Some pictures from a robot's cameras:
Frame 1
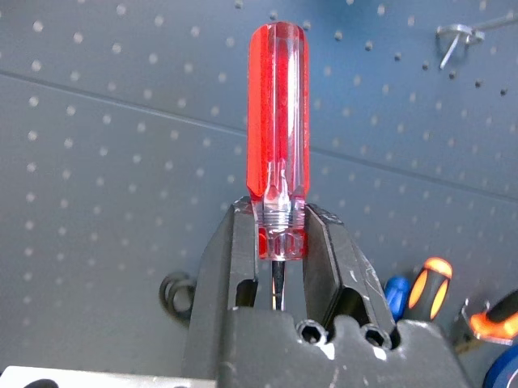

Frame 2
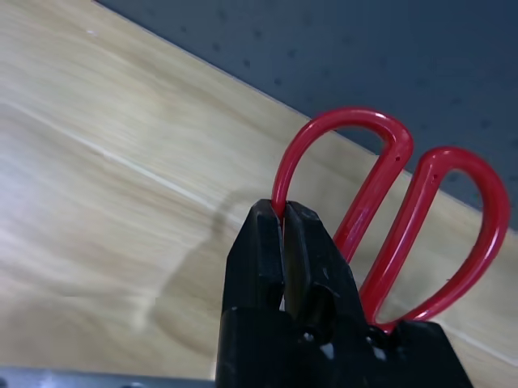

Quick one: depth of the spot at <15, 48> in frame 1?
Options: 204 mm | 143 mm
204 mm
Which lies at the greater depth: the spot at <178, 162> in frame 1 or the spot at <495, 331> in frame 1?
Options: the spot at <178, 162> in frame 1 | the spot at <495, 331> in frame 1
the spot at <495, 331> in frame 1
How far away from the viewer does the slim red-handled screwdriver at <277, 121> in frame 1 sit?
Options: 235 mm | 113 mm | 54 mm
113 mm
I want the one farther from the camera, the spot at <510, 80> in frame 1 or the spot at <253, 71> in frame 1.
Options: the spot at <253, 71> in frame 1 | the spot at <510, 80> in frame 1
the spot at <510, 80> in frame 1
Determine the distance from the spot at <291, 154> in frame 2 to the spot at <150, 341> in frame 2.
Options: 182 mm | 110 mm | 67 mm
110 mm
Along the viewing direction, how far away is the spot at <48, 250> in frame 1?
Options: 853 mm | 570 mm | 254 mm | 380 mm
254 mm
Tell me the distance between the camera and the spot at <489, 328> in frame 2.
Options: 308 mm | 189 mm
189 mm
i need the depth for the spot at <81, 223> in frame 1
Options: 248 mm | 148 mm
248 mm
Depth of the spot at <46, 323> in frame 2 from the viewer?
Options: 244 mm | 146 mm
146 mm
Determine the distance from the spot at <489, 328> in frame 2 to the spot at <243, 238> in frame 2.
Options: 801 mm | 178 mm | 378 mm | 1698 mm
178 mm
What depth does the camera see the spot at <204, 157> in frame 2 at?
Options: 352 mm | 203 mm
203 mm
